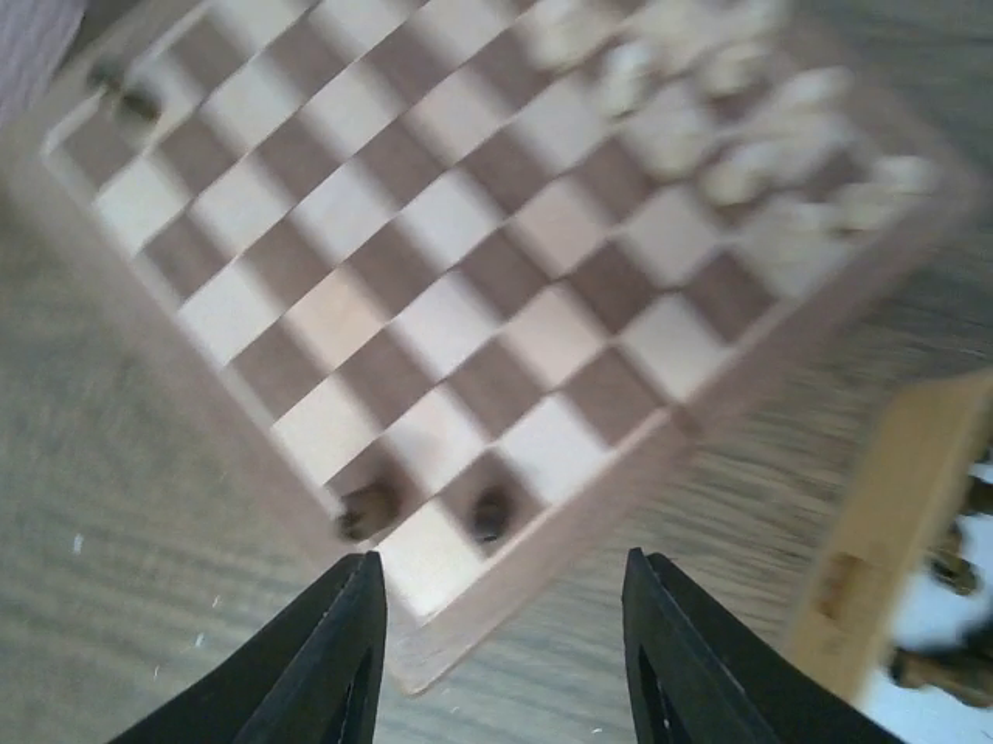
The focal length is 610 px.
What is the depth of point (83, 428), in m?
0.26
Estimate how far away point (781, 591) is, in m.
0.24
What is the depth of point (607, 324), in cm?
22.7
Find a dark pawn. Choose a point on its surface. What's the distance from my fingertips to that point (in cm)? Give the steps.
Where the fingertips would meet: pixel (503, 590), depth ≈ 9.5 cm
Dark pawn: pixel (374, 504), depth ≈ 20.4 cm
Forward = object depth - fingertip depth = 20.4 - 9.5 = 10.9 cm
Right of the fingertips ≈ -4.2 cm
Down from the fingertips ≈ 1.0 cm
Distance = √(forward² + right² + down²) = √(10.9² + (-4.2)² + 1.0²) = 11.7 cm
